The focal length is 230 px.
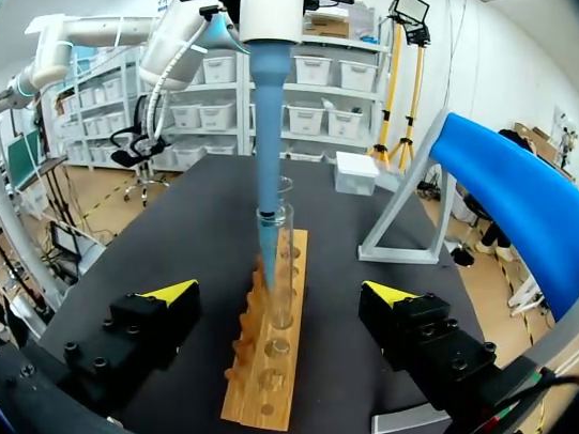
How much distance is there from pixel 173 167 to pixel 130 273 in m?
2.144

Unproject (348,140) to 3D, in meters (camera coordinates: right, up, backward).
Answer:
(0.495, 0.633, -1.766)

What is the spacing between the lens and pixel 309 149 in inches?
83.52

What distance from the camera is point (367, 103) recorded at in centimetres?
192.7

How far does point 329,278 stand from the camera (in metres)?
0.342

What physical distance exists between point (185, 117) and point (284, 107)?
0.916 m

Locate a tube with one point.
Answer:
(283,265)

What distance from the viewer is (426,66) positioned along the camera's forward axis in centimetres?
160.9

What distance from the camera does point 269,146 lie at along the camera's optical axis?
3.62 inches

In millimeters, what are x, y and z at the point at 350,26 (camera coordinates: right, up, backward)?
(613, 1819, -1534)

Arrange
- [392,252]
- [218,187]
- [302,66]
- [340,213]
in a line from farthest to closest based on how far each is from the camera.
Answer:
[302,66] > [218,187] > [340,213] > [392,252]

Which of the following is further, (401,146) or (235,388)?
(401,146)

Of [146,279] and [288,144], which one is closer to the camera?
[146,279]

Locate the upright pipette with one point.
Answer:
[269,115]

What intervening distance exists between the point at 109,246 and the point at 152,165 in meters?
2.267

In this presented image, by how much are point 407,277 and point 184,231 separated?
419 mm

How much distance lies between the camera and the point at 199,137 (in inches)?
87.14

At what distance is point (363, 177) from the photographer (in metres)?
0.536

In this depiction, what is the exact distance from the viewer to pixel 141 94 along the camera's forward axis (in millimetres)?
1693
